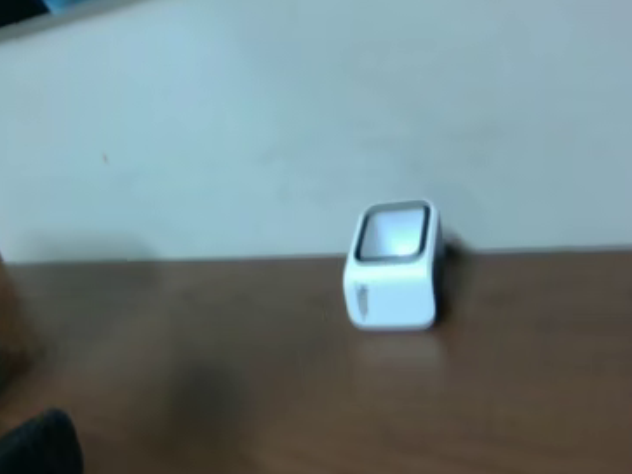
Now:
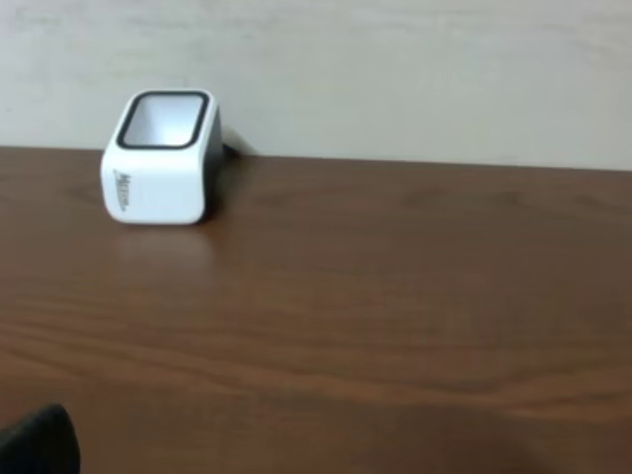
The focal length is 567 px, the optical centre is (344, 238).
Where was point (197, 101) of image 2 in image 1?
[420, 213]
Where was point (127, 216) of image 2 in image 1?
[367, 323]
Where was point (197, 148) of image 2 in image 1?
[425, 259]
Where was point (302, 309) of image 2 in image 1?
[541, 417]
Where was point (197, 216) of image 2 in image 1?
[429, 322]
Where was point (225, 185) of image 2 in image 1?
[449, 287]
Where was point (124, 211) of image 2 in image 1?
[364, 319]
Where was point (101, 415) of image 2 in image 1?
out of view
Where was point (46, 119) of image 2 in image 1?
[289, 233]
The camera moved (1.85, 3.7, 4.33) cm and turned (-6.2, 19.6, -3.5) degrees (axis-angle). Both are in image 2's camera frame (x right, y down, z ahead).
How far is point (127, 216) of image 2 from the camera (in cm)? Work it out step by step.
Match in image 1: (367, 323)
Lens distortion: small
With the camera's turn undone = (367, 323) rotated by (6.2, -19.6, 3.5) degrees = (165, 258)
Disparity in y = 258 − 216 = 42 px
Pixels from centre = 258 − 238 = 20 px
Depth = (focal length × move down − pixels from centre × move ahead) / disparity = (567 × 3.7 − 20 × 4.33) / 42 = (2097.9 − 86.6) / 42 = 2011.3 / 42 = 47.9 cm
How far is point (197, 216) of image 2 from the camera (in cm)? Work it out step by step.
Match in image 1: (429, 322)
Lens distortion: small
With the camera's turn undone = (429, 322) rotated by (6.2, -19.6, 3.5) degrees = (230, 259)
Disparity in y = 259 − 216 = 43 px
Pixels from centre = 259 − 238 = 21 px
Depth = (focal length × move down − pixels from centre × move ahead) / disparity = (567 × 3.7 − 21 × 4.33) / 43 = (2097.9 − 90.93) / 43 = 2006.97 / 43 = 46.7 cm
